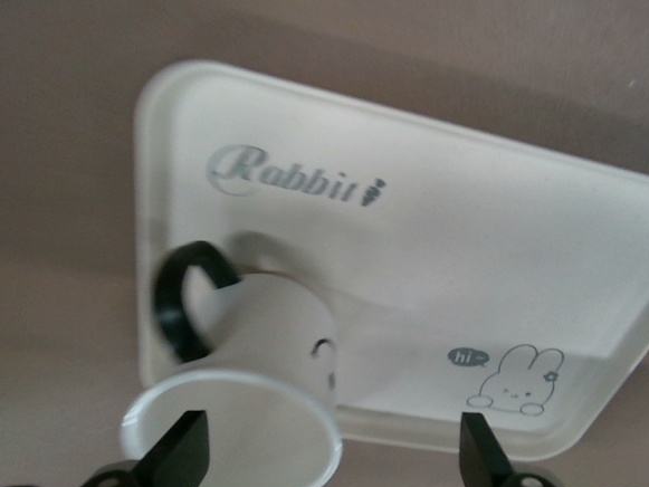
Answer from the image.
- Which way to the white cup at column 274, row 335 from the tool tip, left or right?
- My answer: left.
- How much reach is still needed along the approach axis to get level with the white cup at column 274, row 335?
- 3.6 cm or so.
